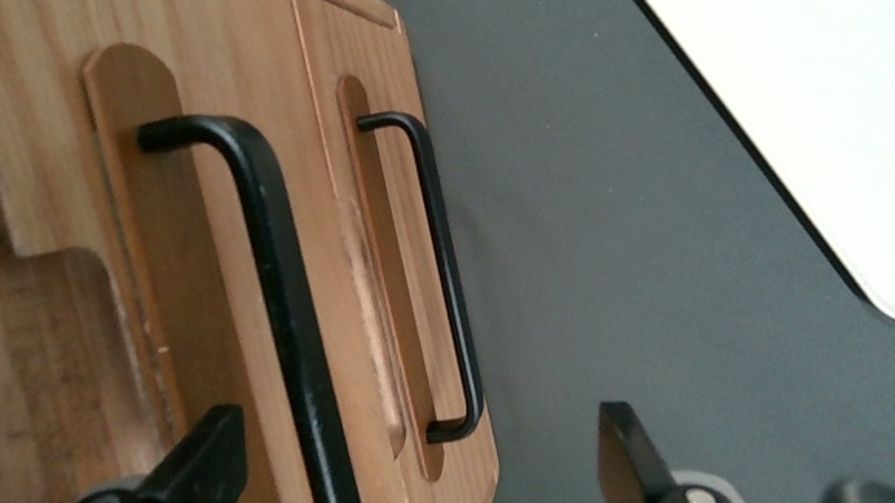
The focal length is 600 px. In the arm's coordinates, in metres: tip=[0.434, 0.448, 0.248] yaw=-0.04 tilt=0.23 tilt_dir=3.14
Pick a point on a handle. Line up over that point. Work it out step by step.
Handle: pixel (449, 431)
Spot straight below the gripper: (533, 232)
Gap right in the image ≈ -0.027 m
Gap up in the image ≈ -0.080 m
Image right, in the arm's axes = (cos(yaw), sin(yaw)) = (cos(-0.04), sin(-0.04)) = (0.999, -0.040)
Image up, in the arm's axes = (-sin(yaw), cos(yaw)) = (0.040, 0.999)
Move = gap right × image right + gap up × image up = -0.027 × (0.999, -0.040) + (-0.080) × (0.040, 0.999) = (-0.030, -0.079) m
Goal = tip + move = (0.434, 0.448) + (-0.030, -0.079) = (0.404, 0.369) m
Distance to move = √((-0.030)² + (-0.079)²) = 0.085 m
Lined up before the move (within 0.02 m)? 0.085 ≥ 0.02, so no
